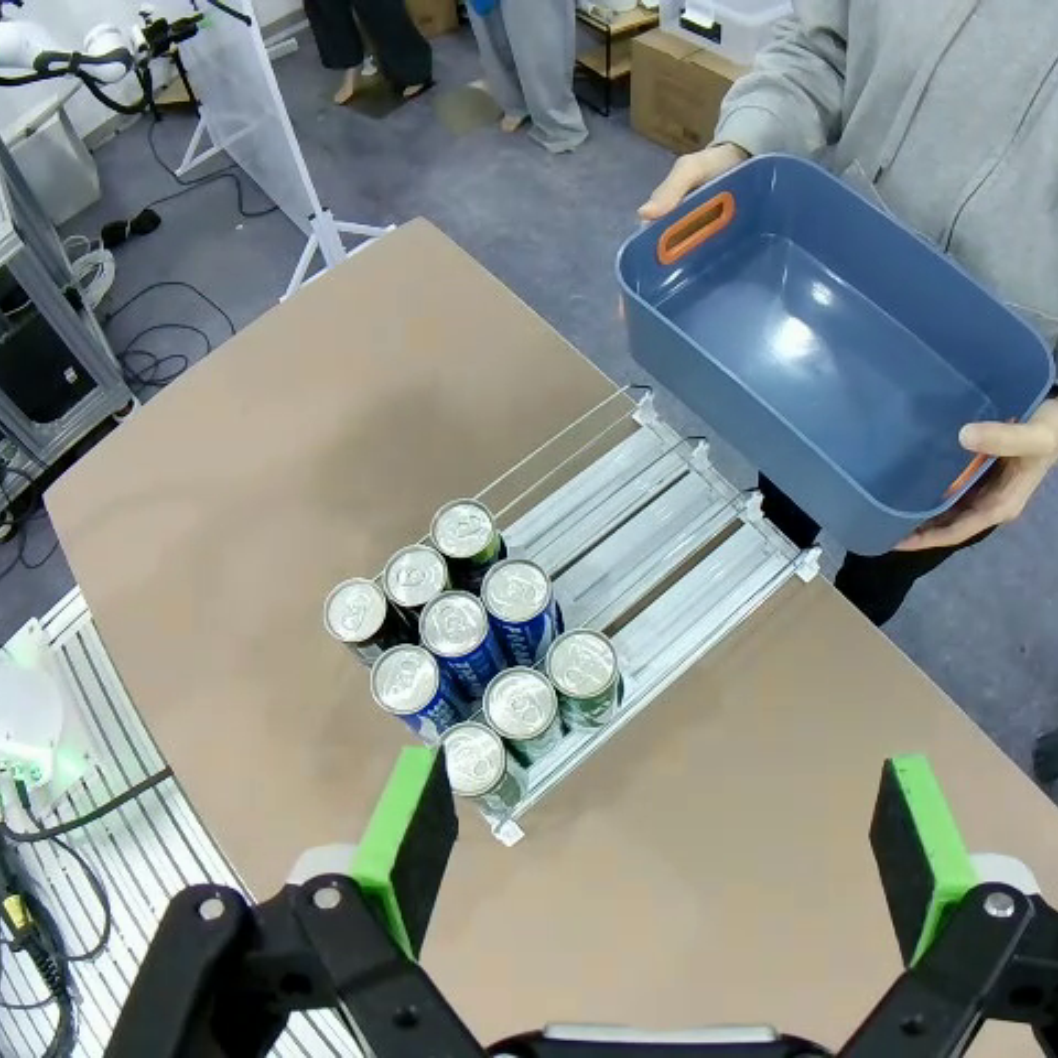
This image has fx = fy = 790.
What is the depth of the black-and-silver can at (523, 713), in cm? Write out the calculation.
Actual size ≈ 4.7 cm
Opposite edges: (501, 733), (551, 690)
Size in the image = √((551 − 501)² + (733 − 690)²) = 66 px
Depth = focal length × actual size ÷ size in the image = 790 × 4.7 ÷ 66 = 56.3 cm
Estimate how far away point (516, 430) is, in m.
0.80
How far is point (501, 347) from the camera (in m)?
0.84
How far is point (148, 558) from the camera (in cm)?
72.6
